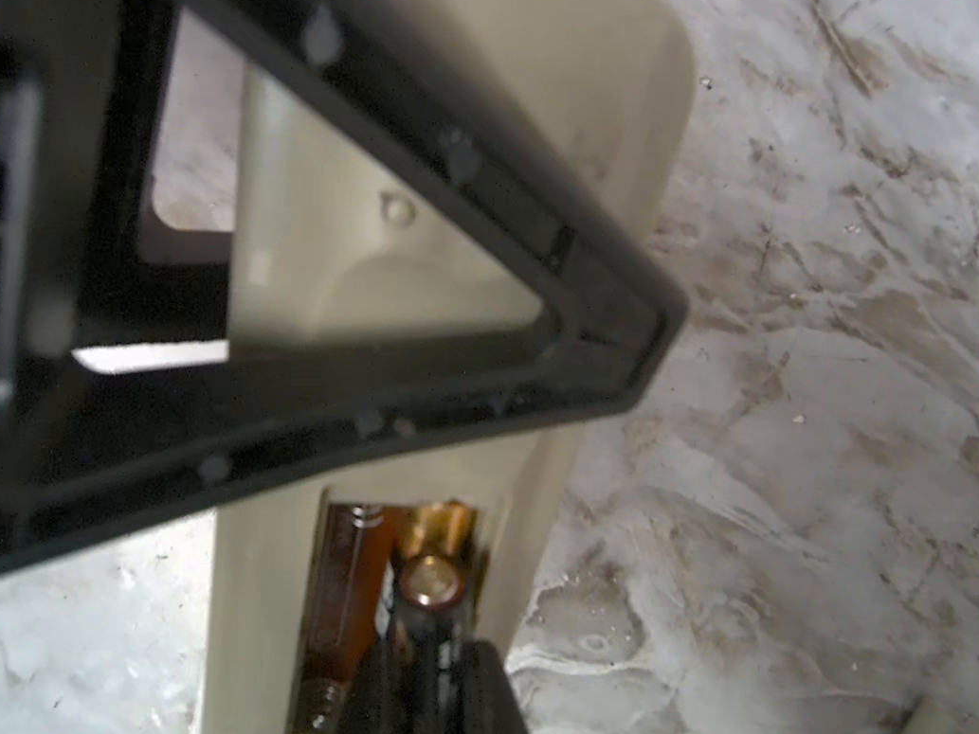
Question: If this photo were flipped upside down, would the black battery at (431,637) appear below the remote control? Answer in JSON.
Answer: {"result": "no"}

Question: Which of the black battery at (431,637) or the remote control sits with a smaller gap to the image's lower border? Answer in JSON.
Answer: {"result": "the black battery"}

